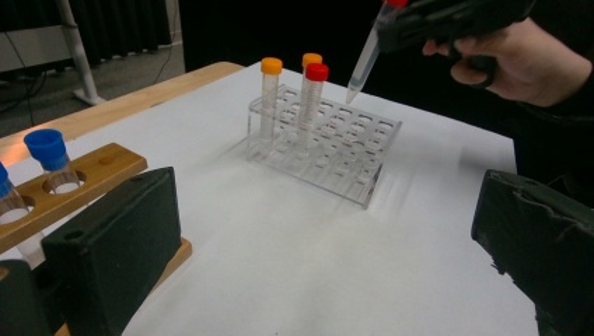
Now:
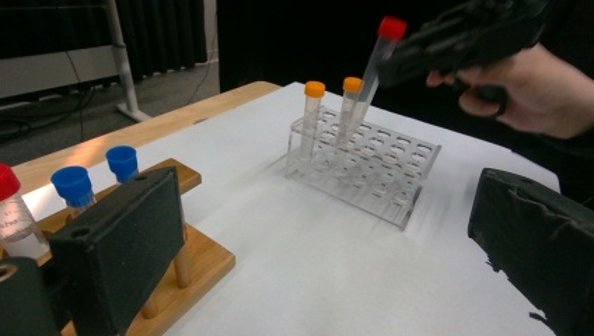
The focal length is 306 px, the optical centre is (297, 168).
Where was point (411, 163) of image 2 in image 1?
[372, 140]
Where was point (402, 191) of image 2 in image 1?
[365, 169]
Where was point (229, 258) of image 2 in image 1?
[184, 246]
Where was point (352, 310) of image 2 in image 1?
[313, 290]
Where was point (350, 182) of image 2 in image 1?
[313, 162]
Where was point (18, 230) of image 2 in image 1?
out of view
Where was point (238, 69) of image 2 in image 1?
[204, 51]
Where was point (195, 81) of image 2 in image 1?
[158, 65]
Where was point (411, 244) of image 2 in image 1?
[373, 221]
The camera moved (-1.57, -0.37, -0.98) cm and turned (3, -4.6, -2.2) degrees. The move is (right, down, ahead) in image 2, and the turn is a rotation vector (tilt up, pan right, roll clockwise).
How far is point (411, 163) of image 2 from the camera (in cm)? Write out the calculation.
Match in image 1: (372, 140)
Lens distortion: small
With the camera's turn undone = (372, 140) rotated by (-3, 4.6, 2.2) degrees = (399, 159)
Disparity in x = 399 - 411 = -12 px
Pixels from centre = 399 - 297 = 102 px
Depth = (focal length × move right - pixels from centre × move ahead) / disparity = (306 × (-1.57) - 102 × (-0.98)) / (-12) = (-480.42 - (-99.96)) / (-12) = -380.46 / (-12) = 31.7 cm
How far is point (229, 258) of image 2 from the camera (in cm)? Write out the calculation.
Match in image 1: (184, 246)
Lens distortion: small
With the camera's turn undone = (184, 246) rotated by (-3, 4.6, 2.2) degrees = (207, 257)
Disparity in x = 207 - 229 = -22 px
Pixels from centre = 207 - 297 = -90 px
Depth = (focal length × move right - pixels from centre × move ahead) / disparity = (306 × (-1.57) - (-90) × (-0.98)) / (-22) = (-480.42 - 88.2) / (-22) = -568.62 / (-22) = 25.8 cm
